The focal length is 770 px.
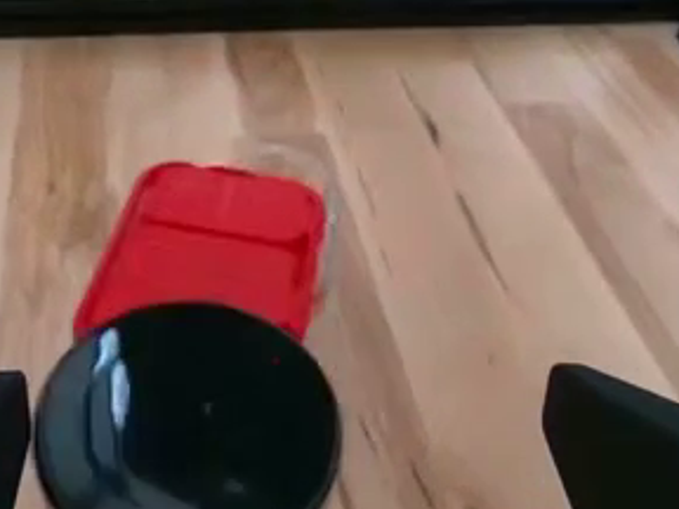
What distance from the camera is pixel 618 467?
9.5 cm

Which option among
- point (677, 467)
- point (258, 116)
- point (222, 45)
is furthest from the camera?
point (222, 45)

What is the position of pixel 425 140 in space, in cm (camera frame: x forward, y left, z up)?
(35.4, -3.7, 5.1)

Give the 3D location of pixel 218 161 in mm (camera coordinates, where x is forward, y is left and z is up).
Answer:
(324, 53, 40)

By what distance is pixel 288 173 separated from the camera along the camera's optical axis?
0.325m

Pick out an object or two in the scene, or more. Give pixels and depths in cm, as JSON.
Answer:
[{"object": "dark-lidded orange jar", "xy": [185, 472], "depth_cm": 9.9}]

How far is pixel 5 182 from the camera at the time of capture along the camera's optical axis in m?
0.296

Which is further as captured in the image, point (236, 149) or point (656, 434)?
point (236, 149)

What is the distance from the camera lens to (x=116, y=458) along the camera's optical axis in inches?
3.89

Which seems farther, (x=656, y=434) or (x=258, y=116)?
(x=258, y=116)

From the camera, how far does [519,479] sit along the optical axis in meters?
0.237

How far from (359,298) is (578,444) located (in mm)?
177

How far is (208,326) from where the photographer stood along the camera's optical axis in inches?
4.60

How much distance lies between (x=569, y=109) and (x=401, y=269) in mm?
148

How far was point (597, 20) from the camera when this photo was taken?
1.486 feet

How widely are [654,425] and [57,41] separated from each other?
0.359m

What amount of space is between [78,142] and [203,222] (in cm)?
17.2

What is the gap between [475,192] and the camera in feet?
1.089
